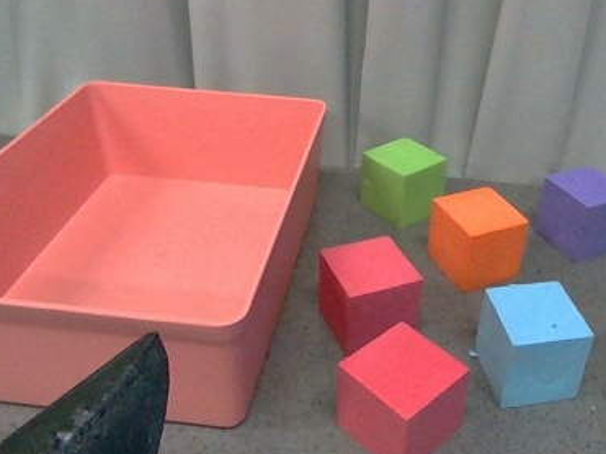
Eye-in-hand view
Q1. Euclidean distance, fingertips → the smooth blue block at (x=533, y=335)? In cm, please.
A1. 34.5 cm

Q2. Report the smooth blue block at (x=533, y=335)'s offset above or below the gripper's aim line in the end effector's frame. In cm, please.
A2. 20.3 cm down

